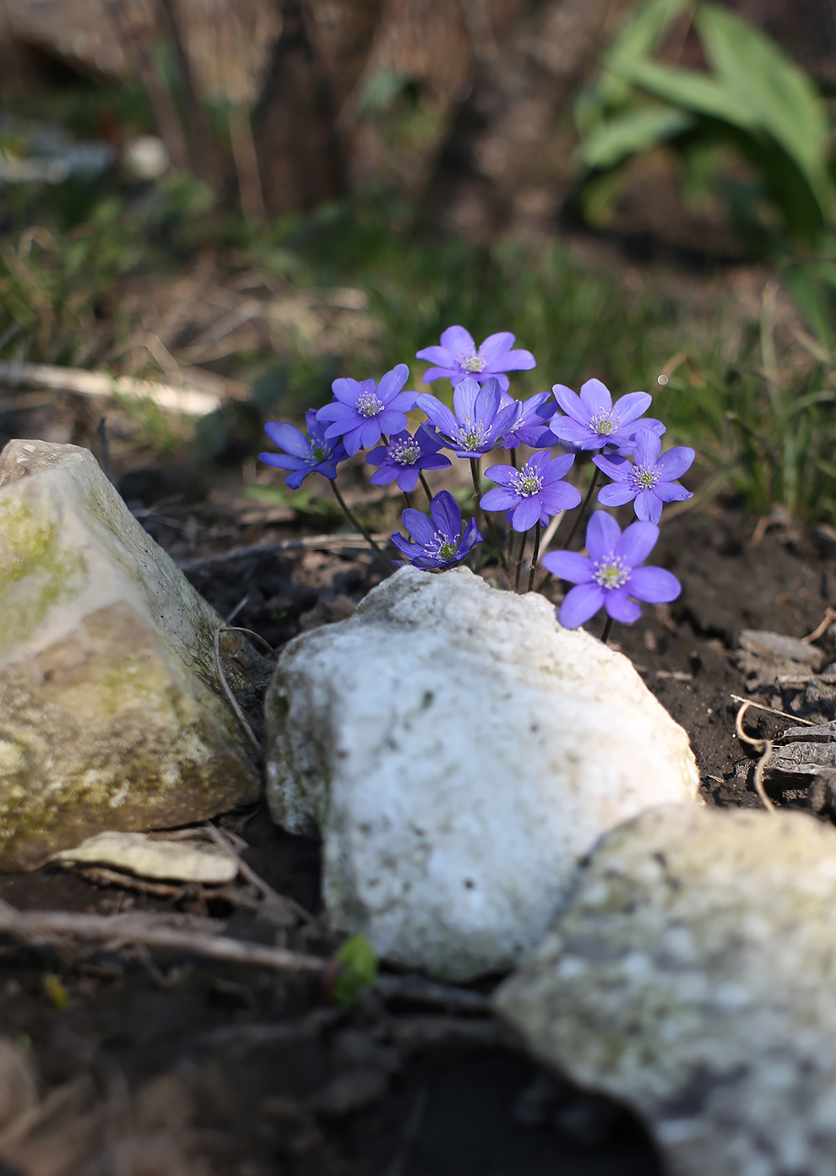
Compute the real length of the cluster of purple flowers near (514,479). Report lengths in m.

about 0.105m

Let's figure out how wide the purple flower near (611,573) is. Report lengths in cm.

about 2.8cm

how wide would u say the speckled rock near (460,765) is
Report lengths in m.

about 0.096m

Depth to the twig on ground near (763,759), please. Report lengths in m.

about 0.301m

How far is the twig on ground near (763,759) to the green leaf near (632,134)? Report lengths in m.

about 0.496m

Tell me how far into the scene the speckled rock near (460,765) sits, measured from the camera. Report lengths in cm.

about 25.1cm

